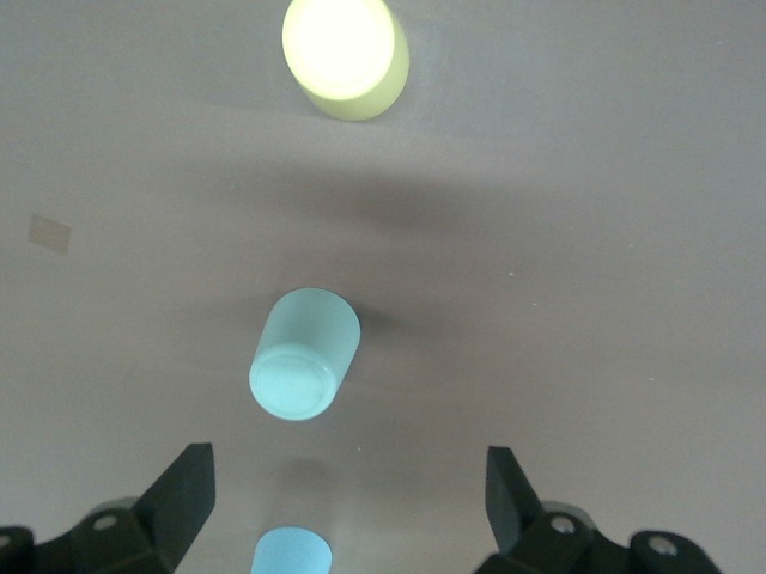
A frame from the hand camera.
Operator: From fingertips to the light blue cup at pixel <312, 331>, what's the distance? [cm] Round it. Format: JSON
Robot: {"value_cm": 15}
